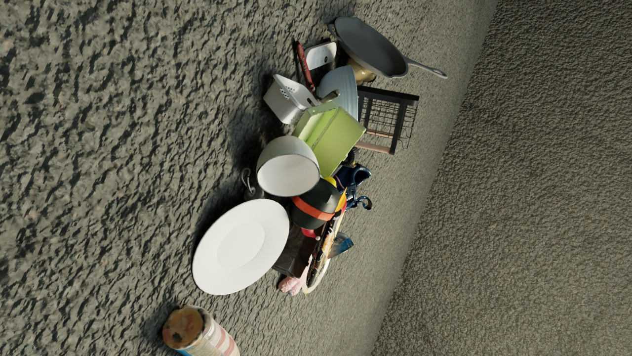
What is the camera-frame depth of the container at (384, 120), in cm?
115.1
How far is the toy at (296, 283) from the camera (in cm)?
115.6
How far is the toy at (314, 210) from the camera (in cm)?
89.6
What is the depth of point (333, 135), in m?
0.843
